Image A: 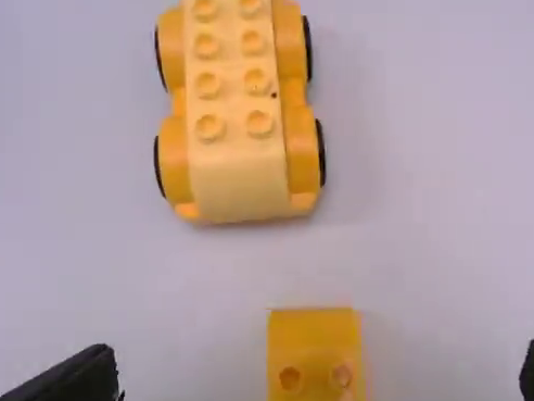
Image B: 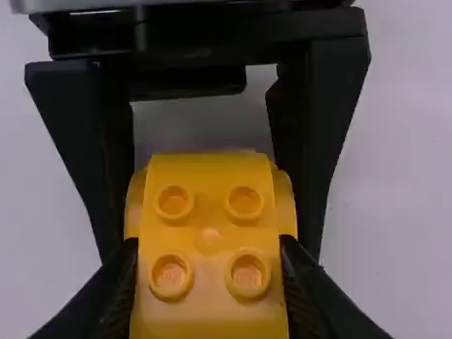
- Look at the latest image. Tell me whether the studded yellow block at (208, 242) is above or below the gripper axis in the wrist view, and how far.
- Aligning the fingers with the studded yellow block at (208, 242), as seen in the wrist camera, takes a vertical move of 0.006 m up.
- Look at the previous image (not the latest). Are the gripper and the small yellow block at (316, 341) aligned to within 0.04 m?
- yes
